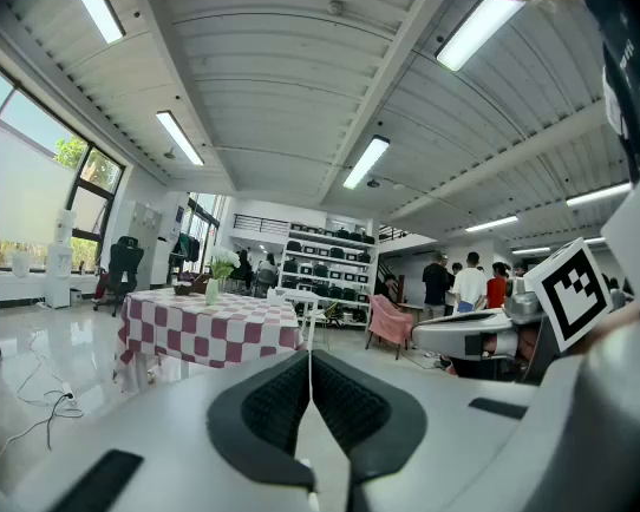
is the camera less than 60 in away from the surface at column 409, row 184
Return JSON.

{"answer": false}

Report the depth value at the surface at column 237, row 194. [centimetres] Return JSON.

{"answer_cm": 379.8}

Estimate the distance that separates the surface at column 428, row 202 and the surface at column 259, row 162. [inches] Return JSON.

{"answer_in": 129.8}

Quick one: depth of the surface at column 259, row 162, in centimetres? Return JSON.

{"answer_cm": 294.8}

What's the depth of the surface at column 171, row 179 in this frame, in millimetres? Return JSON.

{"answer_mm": 3465}

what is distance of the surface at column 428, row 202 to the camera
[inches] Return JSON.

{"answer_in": 126.6}

